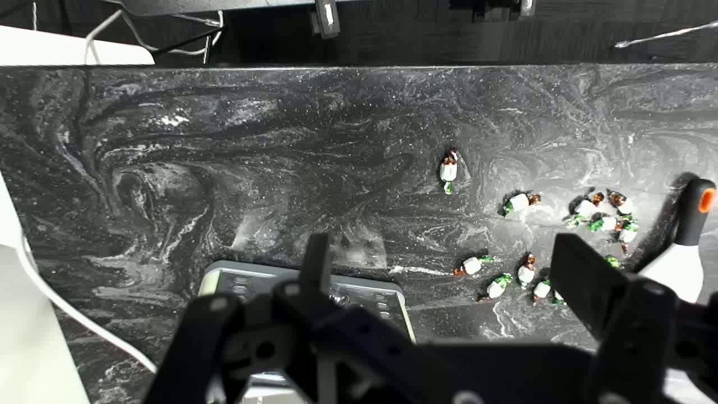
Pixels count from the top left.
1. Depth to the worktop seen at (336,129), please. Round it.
50 cm
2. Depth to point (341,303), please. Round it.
53 cm
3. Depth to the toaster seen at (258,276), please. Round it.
54 cm
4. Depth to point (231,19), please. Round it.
124 cm
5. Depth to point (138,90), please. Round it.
44 cm
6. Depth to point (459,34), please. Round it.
137 cm
